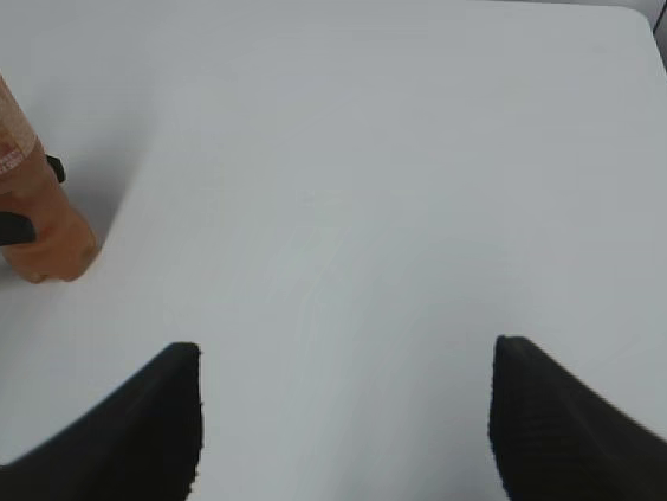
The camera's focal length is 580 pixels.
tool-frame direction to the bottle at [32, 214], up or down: Down.
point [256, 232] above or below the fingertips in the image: Above.
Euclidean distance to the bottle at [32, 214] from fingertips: 366 millimeters.
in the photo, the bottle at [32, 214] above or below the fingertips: Above.
